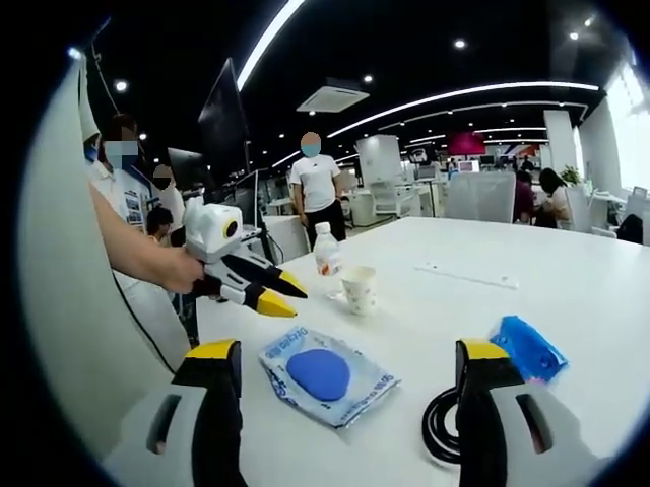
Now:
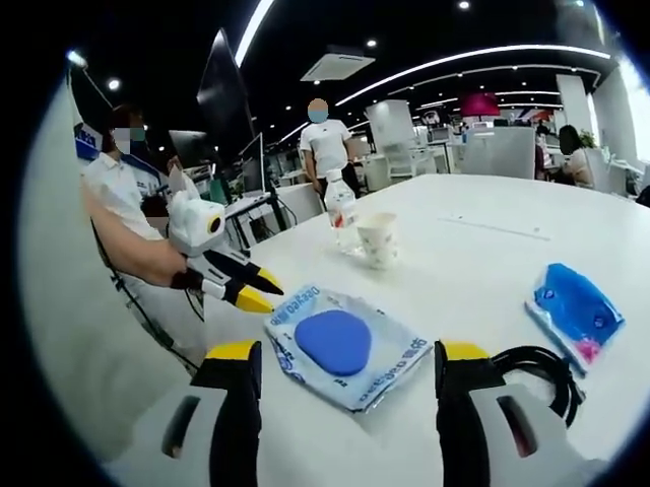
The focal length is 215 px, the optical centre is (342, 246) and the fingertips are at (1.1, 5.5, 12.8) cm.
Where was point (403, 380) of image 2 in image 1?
[374, 405]
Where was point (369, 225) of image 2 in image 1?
[351, 279]
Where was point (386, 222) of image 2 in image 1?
[367, 277]
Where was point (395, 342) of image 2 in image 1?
[369, 377]
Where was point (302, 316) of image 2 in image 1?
[292, 352]
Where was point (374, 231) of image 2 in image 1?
[356, 284]
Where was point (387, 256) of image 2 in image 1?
[366, 305]
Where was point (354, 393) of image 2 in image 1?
[337, 413]
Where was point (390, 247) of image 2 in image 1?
[369, 297]
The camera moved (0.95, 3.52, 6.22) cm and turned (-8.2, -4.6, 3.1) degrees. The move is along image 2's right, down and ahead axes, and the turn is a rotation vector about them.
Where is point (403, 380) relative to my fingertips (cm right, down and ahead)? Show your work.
In image 1: (374, 405)
Lens distortion: too large to triangulate
Estimated depth: about 17.7 cm
Right of the camera: about 6.0 cm
Down from the camera: about 13.2 cm
Offset = (right, down, depth) - fingertips = (6.0, 13.2, 17.7) - (1.1, 5.5, 12.8) = (4.9, 7.7, 4.9) cm
If I closed now, would that point be between the fingertips? no
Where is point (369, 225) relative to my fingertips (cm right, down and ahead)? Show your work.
In image 1: (351, 279)
Lens distortion: small
Corrected for the turn = (351, 279) rotated by (8.2, 4.6, -3.1) degrees = (369, 247)
Disparity in y = 247 - 225 = 22 px
Pixels from centre = 247 - 246 = 1 px
Depth = (focal length * move down - pixels from centre * move ahead) / disparity = (215 * 3.52 - 1 * 6.22) / 22 = (756.8 - 6.22) / 22 = 750.58 / 22 = 34.1 cm
Right of the camera = (x - centre x) * depth / focal length = (369 - 342) * 34.1 / 215 = 4.3 cm
Down from the camera = (y - centre y) * depth / focal length = (225 - 246) * 34.1 / 215 = -3.3 cm
Offset = (right, down, depth) - fingertips = (4.3, -3.3, 34.1) - (1.1, 5.5, 12.8) = (3.2, -8.8, 21.3) cm
If I closed now, would that point be between the fingertips? no
